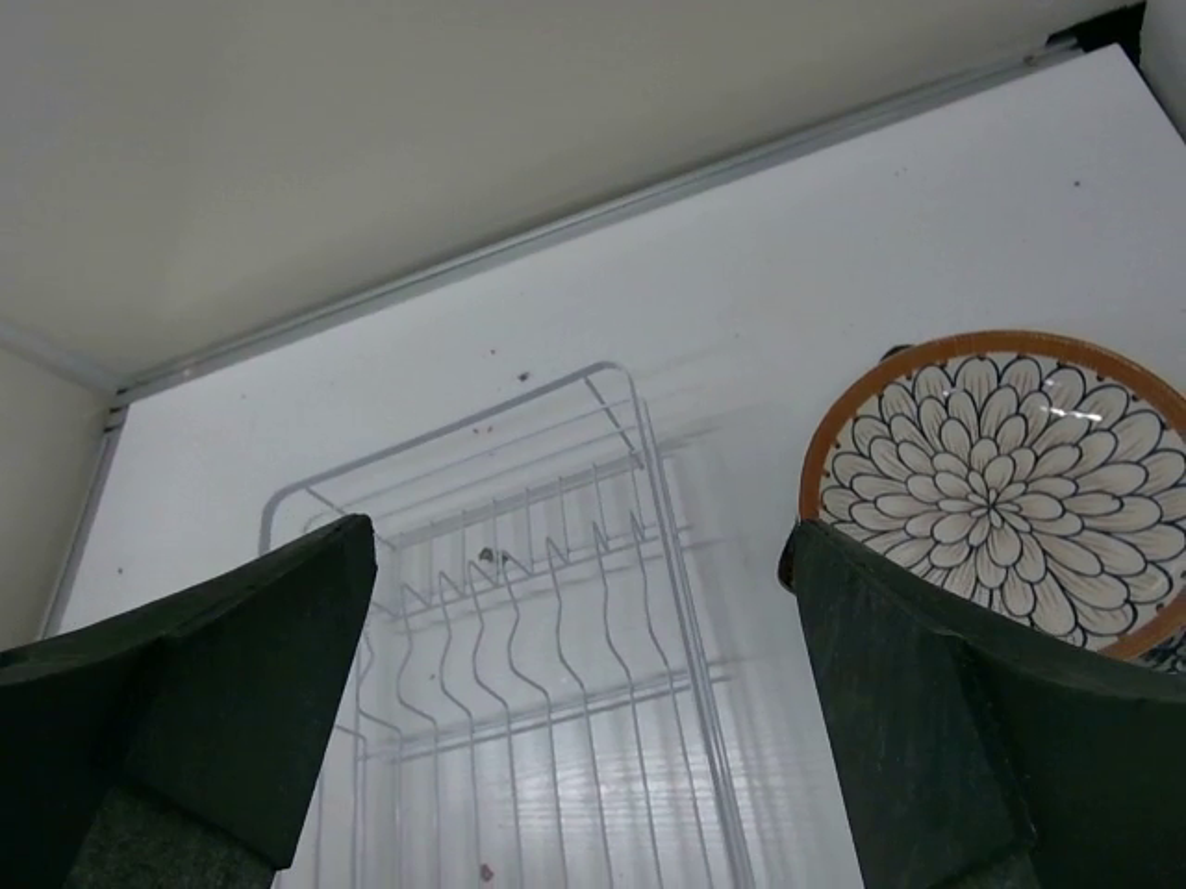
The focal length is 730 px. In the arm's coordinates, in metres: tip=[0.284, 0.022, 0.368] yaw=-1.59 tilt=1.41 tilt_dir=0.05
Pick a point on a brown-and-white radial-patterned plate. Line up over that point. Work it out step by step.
Brown-and-white radial-patterned plate: pixel (1003, 462)
Where the gripper would land: (851, 746)
Offset right in the picture ≈ 0.116 m
Offset up in the picture ≈ 0.146 m
Picture right, in the arm's axes = (cos(yaw), sin(yaw)) = (cos(-1.59), sin(-1.59)) = (-0.019, -1.000)
Picture up, in the arm's axes = (-sin(yaw), cos(yaw)) = (1.000, -0.019)
Move = offset right × picture right + offset up × picture up = 0.116 × (-0.019, -1.000) + 0.146 × (1.000, -0.019) = (0.144, -0.119) m
Goal = tip + move = (0.284, 0.022) + (0.144, -0.119) = (0.428, -0.097) m
Distance to move = √(0.144² + (-0.119)²) = 0.187 m
Lined up to begin with (within 0.02 m)? 0.187 ≥ 0.02, so no
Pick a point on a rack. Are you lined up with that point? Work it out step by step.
Rack: pixel (529, 739)
Where the gripper would land: (851, 746)
Offset right in the picture ≈ -0.216 m
Offset up in the picture ≈ 0.016 m
Picture right, in the arm's axes = (cos(yaw), sin(yaw)) = (cos(-1.59), sin(-1.59)) = (-0.019, -1.000)
Picture up, in the arm's axes = (-sin(yaw), cos(yaw)) = (1.000, -0.019)
Move = offset right × picture right + offset up × picture up = -0.216 × (-0.019, -1.000) + 0.016 × (1.000, -0.019) = (0.020, 0.216) m
Goal = tip + move = (0.284, 0.022) + (0.020, 0.216) = (0.304, 0.238) m
Distance to move = √(0.020² + 0.216²) = 0.217 m
Lined up (within 0.02 m)? 0.217 ≥ 0.02, so no
